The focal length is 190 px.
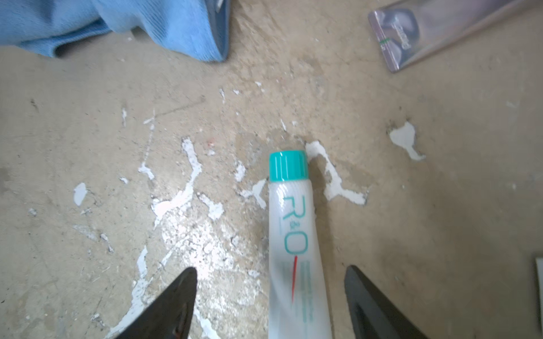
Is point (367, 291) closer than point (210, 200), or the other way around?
point (367, 291)

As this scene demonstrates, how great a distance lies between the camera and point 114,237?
15.6 cm

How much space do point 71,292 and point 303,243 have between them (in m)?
0.189

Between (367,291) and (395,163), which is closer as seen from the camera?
(367,291)

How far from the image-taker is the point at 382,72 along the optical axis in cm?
16.4

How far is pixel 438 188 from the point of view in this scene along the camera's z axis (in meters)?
0.150

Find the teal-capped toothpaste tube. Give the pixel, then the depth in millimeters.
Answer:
(293,235), 124 millimeters

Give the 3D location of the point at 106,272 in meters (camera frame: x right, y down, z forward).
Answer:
(-0.133, 0.078, 0.153)

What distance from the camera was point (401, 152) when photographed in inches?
6.10

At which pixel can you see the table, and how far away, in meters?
[86,117], 0.171 meters

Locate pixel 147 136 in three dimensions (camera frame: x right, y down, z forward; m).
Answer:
(-0.108, -0.027, 0.166)

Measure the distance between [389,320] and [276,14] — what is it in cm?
21.4

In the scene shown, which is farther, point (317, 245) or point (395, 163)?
point (395, 163)

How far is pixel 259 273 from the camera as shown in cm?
14.8

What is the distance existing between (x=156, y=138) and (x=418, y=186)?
0.219 meters

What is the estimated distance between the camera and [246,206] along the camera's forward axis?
155mm

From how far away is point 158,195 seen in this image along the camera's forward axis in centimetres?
15.9

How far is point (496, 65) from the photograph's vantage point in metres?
0.161

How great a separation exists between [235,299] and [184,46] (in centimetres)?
19.2
